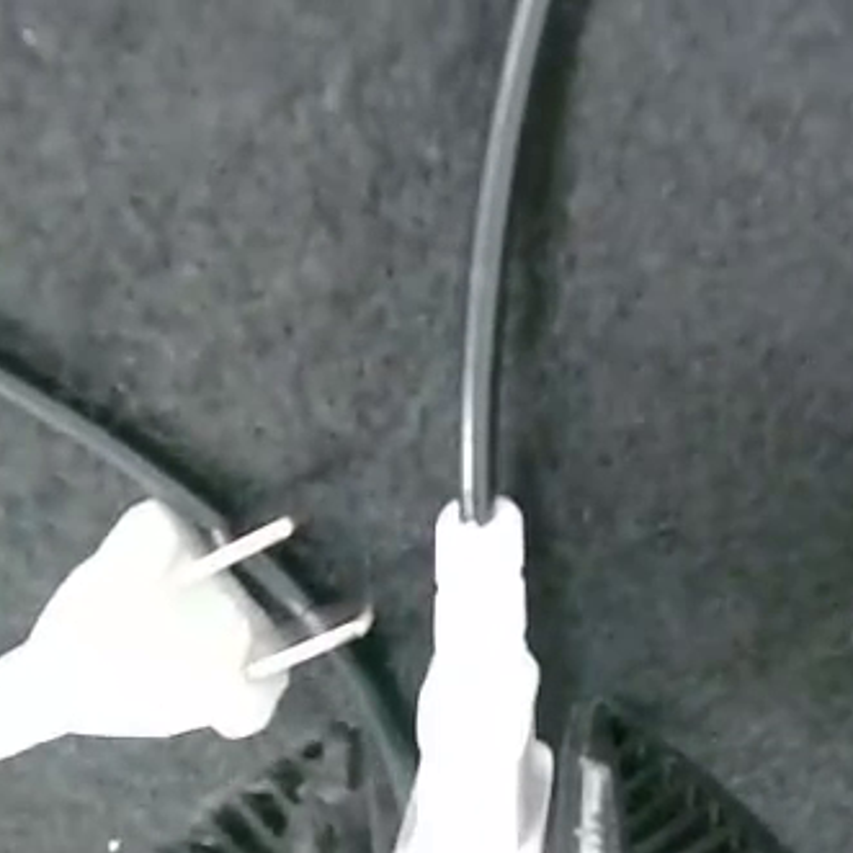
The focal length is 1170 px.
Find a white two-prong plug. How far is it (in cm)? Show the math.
Position in the image: (150, 645)
Opposite edges: (65, 584), (200, 728)
Apparent span = √((200 - 65)² + (728 - 584)²) = 197 px
True span ≈ 2.0 cm
Distance = focal length × true span / apparent span = 1170 × 2.0 / 197 = 11.9 cm
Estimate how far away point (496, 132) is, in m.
0.099
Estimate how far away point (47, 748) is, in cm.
13.6
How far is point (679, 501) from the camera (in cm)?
11.6
